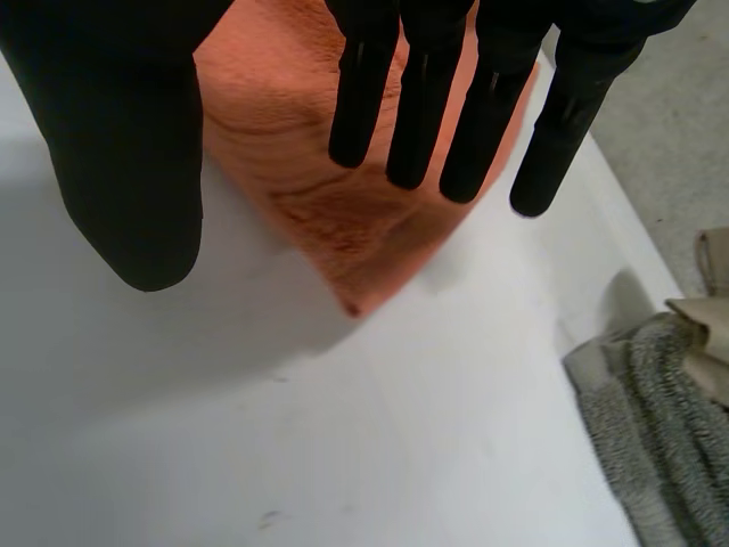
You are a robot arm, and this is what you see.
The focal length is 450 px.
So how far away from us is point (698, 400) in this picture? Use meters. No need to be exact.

It's about 0.21 m away.

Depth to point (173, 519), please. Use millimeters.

About 100 mm from the camera.

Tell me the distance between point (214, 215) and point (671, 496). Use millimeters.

Roughly 239 mm.

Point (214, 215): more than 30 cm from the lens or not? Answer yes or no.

no

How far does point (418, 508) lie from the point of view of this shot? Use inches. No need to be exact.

Maybe 5 in.

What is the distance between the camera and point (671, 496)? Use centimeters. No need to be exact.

Approximately 21 cm.

